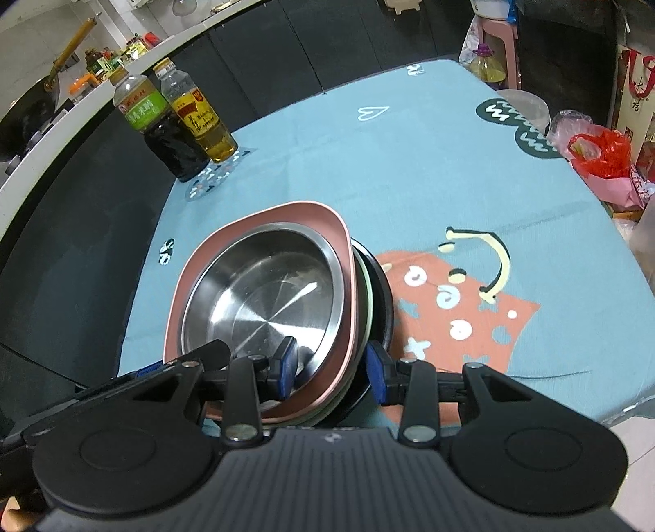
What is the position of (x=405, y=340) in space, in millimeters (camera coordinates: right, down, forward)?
(56, 52, 219)

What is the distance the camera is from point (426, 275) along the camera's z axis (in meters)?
0.240

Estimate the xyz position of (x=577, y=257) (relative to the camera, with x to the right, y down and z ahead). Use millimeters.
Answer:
(206, -12, 192)

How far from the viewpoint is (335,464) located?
0.048m

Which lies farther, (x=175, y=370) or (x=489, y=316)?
(x=489, y=316)

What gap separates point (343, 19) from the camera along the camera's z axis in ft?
3.630

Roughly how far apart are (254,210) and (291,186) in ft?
0.184

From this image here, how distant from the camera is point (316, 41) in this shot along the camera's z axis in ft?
3.929

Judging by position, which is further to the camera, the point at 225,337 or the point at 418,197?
the point at 418,197

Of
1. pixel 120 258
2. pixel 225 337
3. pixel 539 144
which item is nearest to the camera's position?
pixel 225 337

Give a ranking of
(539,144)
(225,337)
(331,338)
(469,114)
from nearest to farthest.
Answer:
(331,338) → (225,337) → (539,144) → (469,114)

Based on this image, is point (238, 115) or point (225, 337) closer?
point (225, 337)

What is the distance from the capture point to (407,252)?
0.847 feet

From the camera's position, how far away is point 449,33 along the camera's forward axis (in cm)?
114.9

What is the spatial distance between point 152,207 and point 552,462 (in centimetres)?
75.8

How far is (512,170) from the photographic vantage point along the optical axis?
0.859 feet

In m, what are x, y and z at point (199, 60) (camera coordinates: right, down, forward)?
(-0.544, -0.881, 0.960)

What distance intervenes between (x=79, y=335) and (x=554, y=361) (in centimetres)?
59.6

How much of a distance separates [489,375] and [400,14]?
167.0cm

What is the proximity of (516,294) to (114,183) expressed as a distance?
2.280ft

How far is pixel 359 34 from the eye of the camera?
1.182 meters

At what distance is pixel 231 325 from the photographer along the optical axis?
0.621ft

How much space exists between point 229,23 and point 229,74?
283 millimetres
